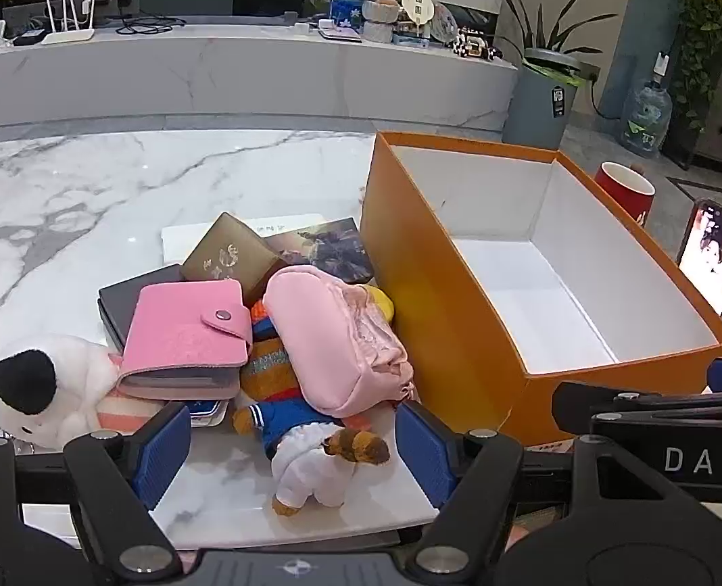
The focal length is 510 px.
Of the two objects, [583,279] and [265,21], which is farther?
[265,21]

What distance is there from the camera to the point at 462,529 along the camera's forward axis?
0.068 metres

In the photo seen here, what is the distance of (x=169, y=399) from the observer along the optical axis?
258mm

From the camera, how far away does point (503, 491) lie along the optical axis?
0.259 feet

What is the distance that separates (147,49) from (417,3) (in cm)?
103.4

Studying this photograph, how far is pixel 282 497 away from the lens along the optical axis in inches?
9.97

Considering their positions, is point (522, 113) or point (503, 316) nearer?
point (503, 316)

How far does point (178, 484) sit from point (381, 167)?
303mm

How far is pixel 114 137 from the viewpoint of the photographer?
60.3 cm

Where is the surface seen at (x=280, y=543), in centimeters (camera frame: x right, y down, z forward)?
(-4.3, 14.3, 25.9)

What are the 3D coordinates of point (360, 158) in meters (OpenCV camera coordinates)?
(0.002, -0.177, 0.648)

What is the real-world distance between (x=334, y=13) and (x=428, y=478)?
1.975 meters

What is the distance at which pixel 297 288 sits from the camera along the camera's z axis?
0.280 metres

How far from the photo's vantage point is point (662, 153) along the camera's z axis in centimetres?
231.6

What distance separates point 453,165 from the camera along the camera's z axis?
1.559 feet

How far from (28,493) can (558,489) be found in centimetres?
10.3

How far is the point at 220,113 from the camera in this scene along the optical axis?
1679 mm

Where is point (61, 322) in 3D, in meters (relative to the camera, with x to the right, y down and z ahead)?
(-0.233, 0.024, 0.344)

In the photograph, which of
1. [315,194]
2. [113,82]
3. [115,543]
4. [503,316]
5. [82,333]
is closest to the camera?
[115,543]

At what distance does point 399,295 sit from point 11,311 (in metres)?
0.320

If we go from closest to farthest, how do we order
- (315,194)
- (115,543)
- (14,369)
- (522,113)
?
1. (115,543)
2. (14,369)
3. (315,194)
4. (522,113)

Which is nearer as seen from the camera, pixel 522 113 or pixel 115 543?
pixel 115 543

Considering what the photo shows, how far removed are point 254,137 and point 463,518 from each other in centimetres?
64.8
